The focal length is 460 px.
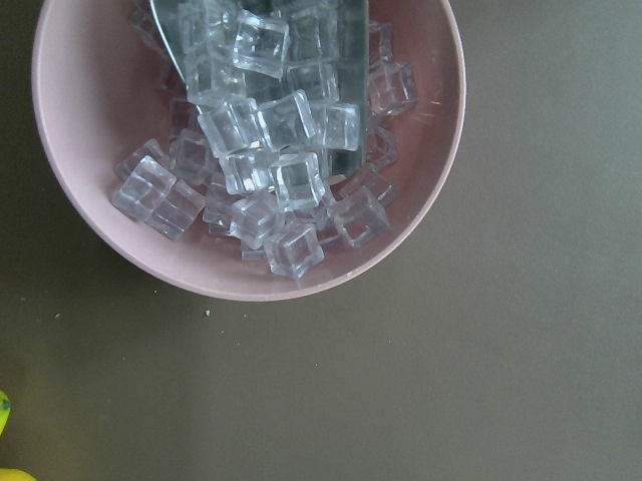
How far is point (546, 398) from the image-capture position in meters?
0.350

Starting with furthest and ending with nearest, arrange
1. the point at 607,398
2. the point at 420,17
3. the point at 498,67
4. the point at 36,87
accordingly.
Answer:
the point at 607,398 → the point at 498,67 → the point at 420,17 → the point at 36,87

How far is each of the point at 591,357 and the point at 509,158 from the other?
16.4 centimetres

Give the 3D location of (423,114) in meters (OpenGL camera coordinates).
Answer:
(0.057, 0.070, -0.261)

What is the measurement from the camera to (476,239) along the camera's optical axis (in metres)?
0.336

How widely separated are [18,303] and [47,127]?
0.157 m

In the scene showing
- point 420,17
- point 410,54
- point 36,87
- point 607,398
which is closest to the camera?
point 36,87

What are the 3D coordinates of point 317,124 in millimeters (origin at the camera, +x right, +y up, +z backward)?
(-2, 56, -226)

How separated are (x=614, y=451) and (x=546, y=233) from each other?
182mm

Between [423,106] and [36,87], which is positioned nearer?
[36,87]

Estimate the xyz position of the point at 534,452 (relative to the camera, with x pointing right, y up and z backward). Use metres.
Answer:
(0.162, -0.163, -0.353)

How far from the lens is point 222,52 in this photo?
0.223 metres

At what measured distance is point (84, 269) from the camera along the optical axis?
0.312 metres

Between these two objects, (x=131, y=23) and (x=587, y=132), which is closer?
(x=131, y=23)

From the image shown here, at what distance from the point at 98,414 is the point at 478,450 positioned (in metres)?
0.277

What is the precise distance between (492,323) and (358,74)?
0.697ft

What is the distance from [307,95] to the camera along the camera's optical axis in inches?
9.01

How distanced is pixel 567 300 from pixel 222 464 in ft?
0.918

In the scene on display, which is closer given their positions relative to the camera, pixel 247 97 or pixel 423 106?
pixel 247 97

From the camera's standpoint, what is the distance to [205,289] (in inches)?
8.79

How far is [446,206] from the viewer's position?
1.089 ft

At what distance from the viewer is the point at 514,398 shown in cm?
34.8

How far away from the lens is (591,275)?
0.346 metres
